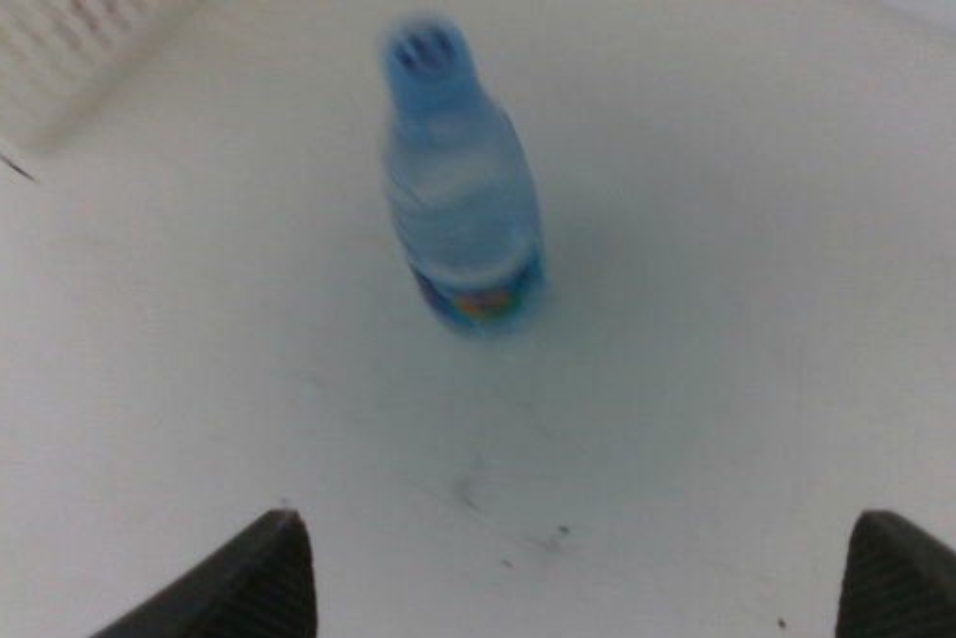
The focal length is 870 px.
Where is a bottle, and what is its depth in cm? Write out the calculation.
Location: (460, 188)
Edge pixels: (388, 191), (524, 159)
Apparent size = sqrt((524 - 388)^2 + (191 - 159)^2) = 140 px
Actual size ≈ 5.6 cm
Depth = focal length * actual size / apparent size = 870 * 5.6 / 140 = 34.8 cm
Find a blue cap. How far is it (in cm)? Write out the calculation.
Location: (426, 56)
Edge pixels: (388, 76), (467, 54)
Apparent size = sqrt((467 - 388)^2 + (76 - 54)^2) = 82 px
Actual size ≈ 2.8 cm
Depth = focal length * actual size / apparent size = 870 * 2.8 / 82 = 29.7 cm
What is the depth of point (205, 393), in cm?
43.6
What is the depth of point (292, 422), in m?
0.428
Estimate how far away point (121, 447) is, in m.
0.426
